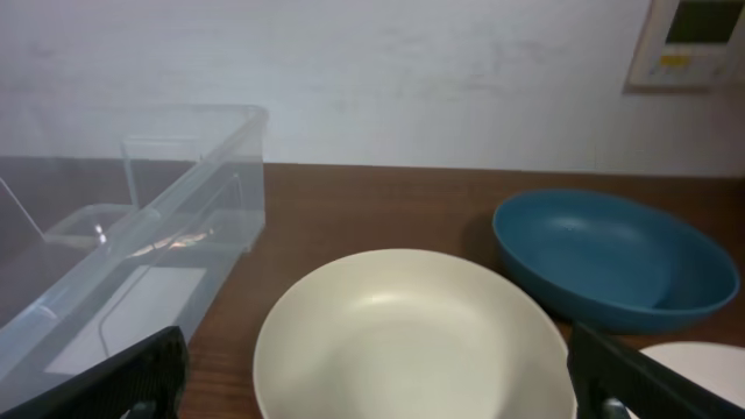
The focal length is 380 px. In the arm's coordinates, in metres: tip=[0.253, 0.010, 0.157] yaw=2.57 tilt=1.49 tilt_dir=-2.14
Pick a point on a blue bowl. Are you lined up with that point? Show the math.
Blue bowl: at (614, 263)
Going straight down, the gripper lands: below the image
Offset right in the image ≈ 0.260 m
Offset up in the image ≈ 0.256 m
Image right, in the arm's axes = (cos(yaw), sin(yaw)) = (cos(2.57), sin(2.57)) = (-0.841, 0.541)
Image up, in the arm's axes = (-sin(yaw), cos(yaw)) = (-0.541, -0.841)
Move = offset right · image right + offset up · image up = 0.260 · (-0.841, 0.541) + 0.256 · (-0.541, -0.841) = (-0.357, -0.075) m
Goal = tip + move = (0.253, 0.010) + (-0.357, -0.075) = (-0.104, -0.065) m
Length of the move = √((-0.357)² + (-0.075)²) = 0.365 m
Lined up (within 0.02 m)? 0.365 ≥ 0.02, so no
